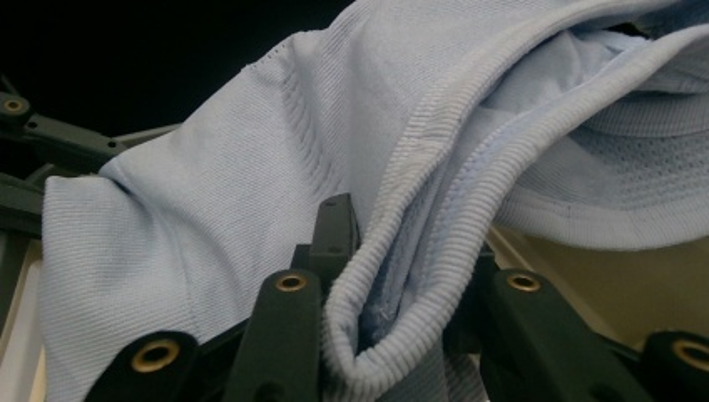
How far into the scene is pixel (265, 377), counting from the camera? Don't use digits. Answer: five centimetres
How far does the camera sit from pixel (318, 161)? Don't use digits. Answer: twelve centimetres
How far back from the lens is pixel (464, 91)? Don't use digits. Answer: eight centimetres
